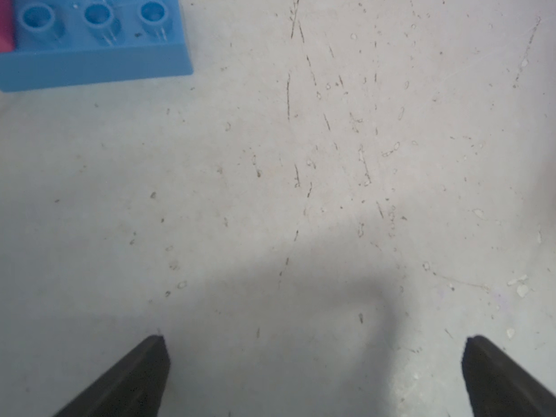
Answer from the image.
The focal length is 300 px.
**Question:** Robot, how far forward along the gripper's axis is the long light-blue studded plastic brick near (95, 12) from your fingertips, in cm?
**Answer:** 4.7 cm

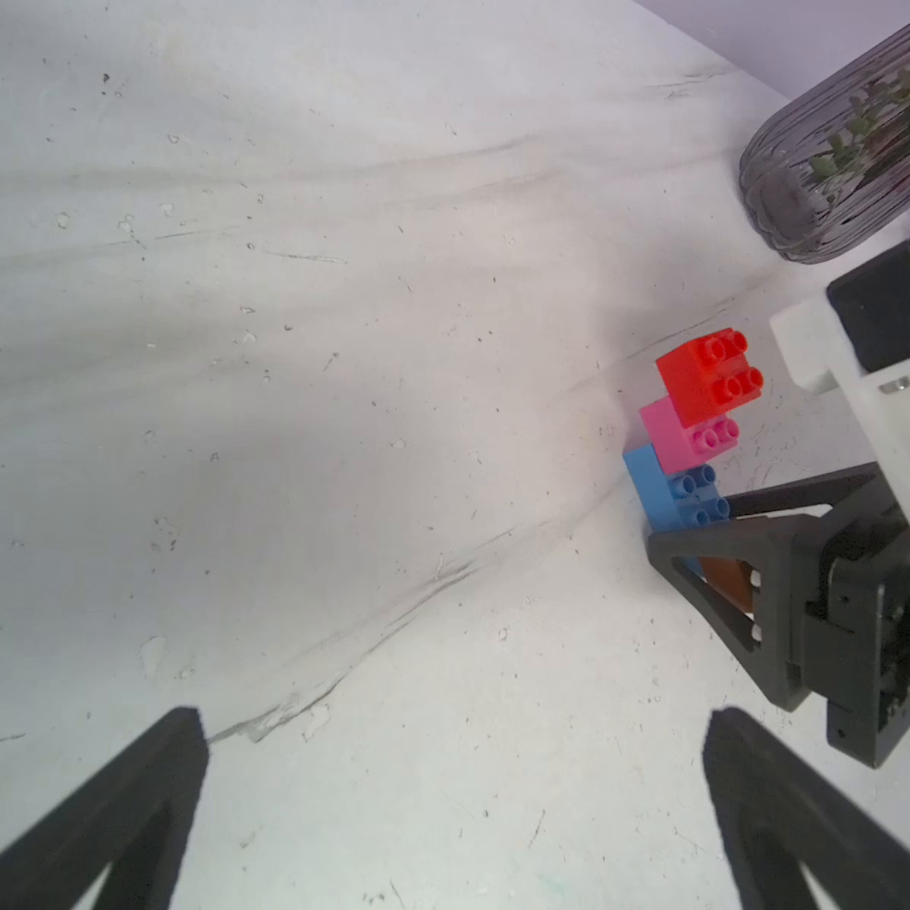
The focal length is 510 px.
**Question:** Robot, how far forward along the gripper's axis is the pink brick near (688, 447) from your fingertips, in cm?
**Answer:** 13.9 cm

